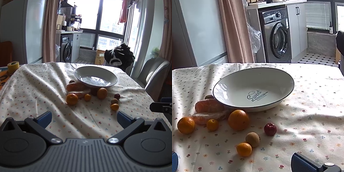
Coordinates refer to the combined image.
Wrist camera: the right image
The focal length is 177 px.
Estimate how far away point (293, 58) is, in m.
2.289
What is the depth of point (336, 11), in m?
2.048
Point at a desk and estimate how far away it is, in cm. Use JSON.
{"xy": [311, 106], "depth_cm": 38.0}
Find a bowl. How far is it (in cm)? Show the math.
Pixel: (253, 88)
Endpoints: (212, 92), (294, 86)
Size in pixels = sqrt((294 - 212)^2 + (92 - 86)^2) = 82 px
Real size: about 20.2 cm
Distance from the camera = focal length * real size / size in pixels = 177 * 20.2 / 82 = 43.6 cm
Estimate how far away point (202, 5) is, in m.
1.098
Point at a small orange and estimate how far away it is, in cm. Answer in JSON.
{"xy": [243, 149], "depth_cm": 30.0}
